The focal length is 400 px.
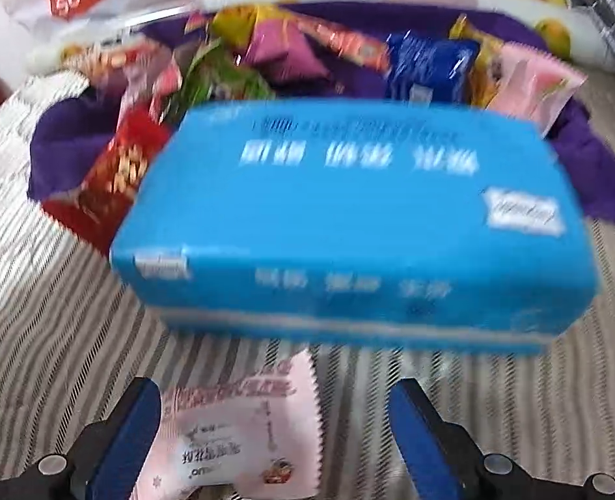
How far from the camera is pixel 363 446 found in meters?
0.127

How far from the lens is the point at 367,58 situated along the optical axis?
0.276 metres

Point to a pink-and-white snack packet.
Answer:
(236,441)

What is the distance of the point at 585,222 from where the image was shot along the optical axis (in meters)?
0.180

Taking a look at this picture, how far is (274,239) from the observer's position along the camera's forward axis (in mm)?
114

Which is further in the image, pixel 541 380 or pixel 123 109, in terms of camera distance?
pixel 123 109

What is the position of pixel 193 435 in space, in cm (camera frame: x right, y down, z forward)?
(-3.6, 5.9, 11.5)

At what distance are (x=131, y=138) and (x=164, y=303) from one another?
3.55 inches

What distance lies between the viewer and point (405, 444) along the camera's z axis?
9.6cm

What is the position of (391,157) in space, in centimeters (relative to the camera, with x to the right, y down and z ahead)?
(2.8, -3.0, 12.7)

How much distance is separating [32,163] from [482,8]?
14.97 inches

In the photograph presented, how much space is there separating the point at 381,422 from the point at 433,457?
56mm

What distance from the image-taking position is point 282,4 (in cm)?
31.3

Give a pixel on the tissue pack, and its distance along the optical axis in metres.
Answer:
(353, 226), 0.113 metres

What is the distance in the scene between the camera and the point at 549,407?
0.417 feet

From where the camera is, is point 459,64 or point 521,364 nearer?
point 521,364

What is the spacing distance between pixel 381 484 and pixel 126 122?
19.3cm

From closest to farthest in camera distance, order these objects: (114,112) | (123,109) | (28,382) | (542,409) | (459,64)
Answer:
1. (542,409)
2. (28,382)
3. (459,64)
4. (123,109)
5. (114,112)

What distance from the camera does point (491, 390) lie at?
0.443 ft
